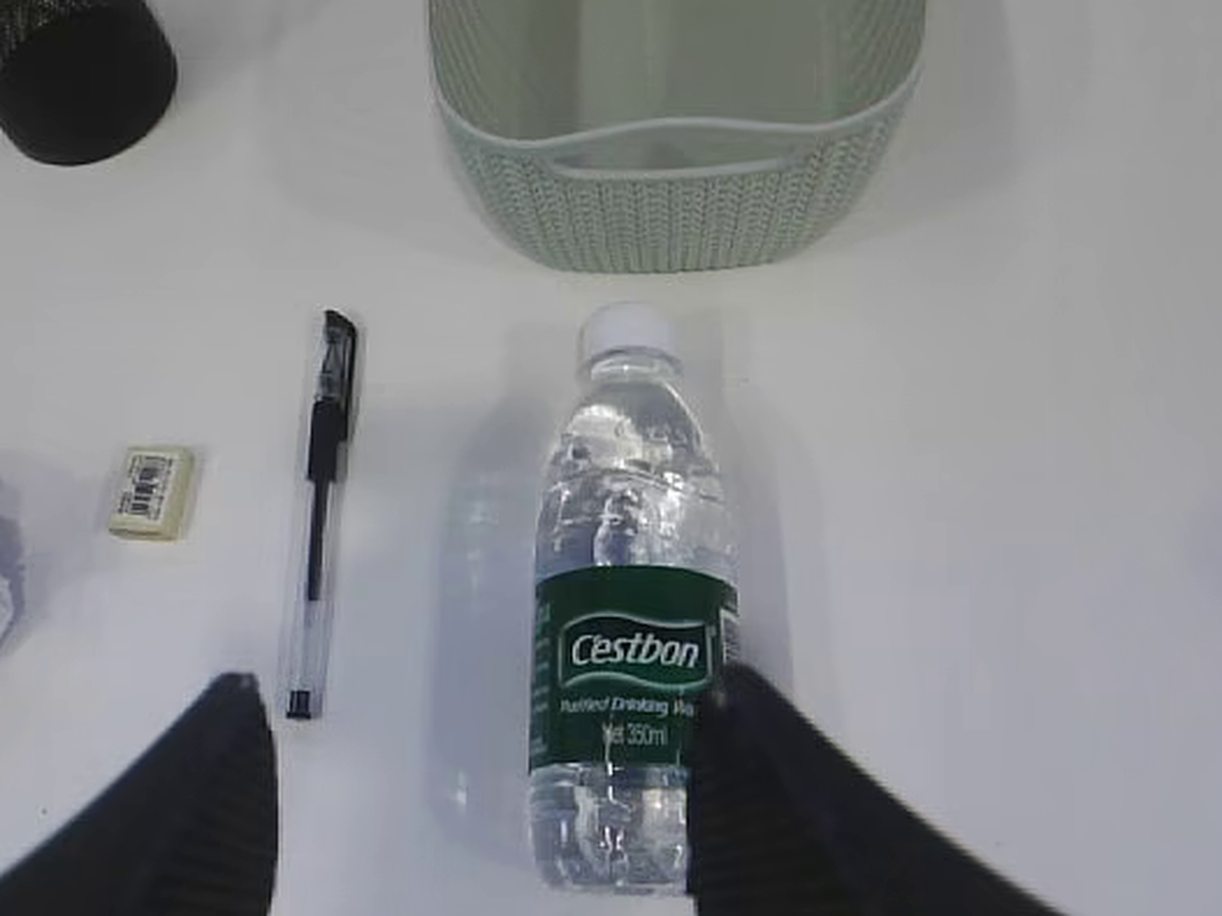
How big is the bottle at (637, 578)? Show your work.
Real size: about 17.6 cm
Opposite edges: (627, 890), (647, 306)
Size in the image = sqrt((647 - 627)^2 + (890 - 306)^2) = 584 px
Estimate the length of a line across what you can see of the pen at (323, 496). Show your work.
Real size: about 14.6 cm
Opposite edges: (301, 716), (341, 317)
Size in the image = sqrt((341 - 301)^2 + (716 - 317)^2) = 401 px
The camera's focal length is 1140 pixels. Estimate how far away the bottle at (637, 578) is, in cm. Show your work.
Depth = focal length * real size / size in the image = 1140 * 17.6 / 584 = 34.4 cm
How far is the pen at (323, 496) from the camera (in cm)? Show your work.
Depth = focal length * real size / size in the image = 1140 * 14.6 / 401 = 41.5 cm
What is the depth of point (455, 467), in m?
0.40
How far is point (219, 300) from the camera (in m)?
0.44
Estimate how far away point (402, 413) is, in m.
0.41
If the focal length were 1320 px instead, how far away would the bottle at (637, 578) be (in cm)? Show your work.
Depth = focal length * real size / size in the image = 1320 * 17.6 / 584 = 39.8 cm
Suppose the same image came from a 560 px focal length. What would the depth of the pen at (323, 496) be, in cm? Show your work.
Depth = focal length * real size / size in the image = 560 * 14.6 / 401 = 20.4 cm
